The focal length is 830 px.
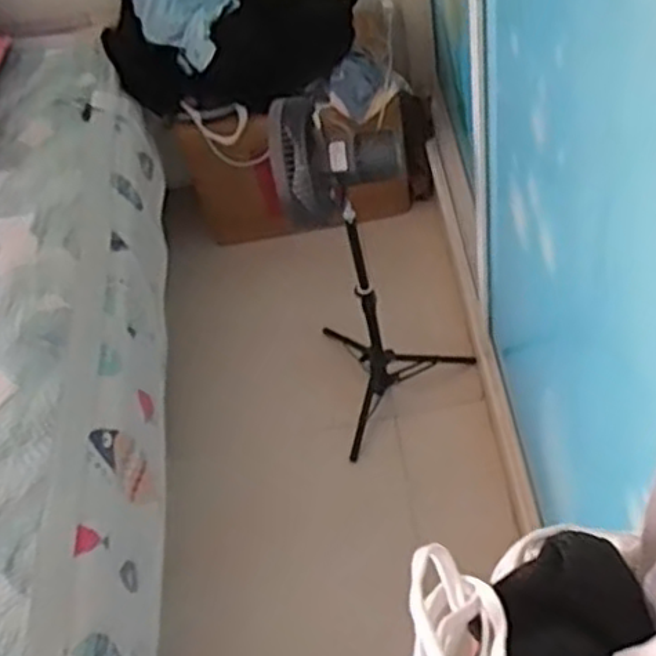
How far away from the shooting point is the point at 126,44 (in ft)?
5.860

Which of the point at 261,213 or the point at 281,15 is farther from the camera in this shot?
the point at 261,213

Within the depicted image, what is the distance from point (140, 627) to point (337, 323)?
2.707 ft

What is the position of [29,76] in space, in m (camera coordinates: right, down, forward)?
(-0.553, -0.472, 1.783)

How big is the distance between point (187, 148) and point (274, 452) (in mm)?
706

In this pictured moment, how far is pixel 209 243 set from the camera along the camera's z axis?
2084 mm

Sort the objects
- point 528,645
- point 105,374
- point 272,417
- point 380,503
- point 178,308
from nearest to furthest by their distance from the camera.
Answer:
point 528,645
point 105,374
point 380,503
point 272,417
point 178,308

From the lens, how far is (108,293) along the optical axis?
4.871 ft

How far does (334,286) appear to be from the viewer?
6.302 ft

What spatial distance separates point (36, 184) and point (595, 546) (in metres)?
1.478

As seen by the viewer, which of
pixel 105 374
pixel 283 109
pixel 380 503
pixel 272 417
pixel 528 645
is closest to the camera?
pixel 528 645

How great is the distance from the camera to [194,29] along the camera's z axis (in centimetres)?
176.6

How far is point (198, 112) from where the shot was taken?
6.135 feet

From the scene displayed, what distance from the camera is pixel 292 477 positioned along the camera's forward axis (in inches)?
67.66

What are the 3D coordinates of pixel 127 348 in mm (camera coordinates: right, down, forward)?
(-325, 41, 1477)

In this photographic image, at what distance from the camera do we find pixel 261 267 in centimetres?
201.9

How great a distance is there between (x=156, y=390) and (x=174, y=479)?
0.341 metres

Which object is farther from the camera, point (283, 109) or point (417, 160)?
point (417, 160)

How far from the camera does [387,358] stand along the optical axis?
67.05 inches

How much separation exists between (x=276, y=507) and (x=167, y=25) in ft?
3.199

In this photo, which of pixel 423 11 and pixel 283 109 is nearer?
pixel 283 109

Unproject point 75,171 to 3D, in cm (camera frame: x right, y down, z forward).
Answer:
(-43.6, -27.0, 162.4)

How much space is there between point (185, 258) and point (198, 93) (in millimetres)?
402
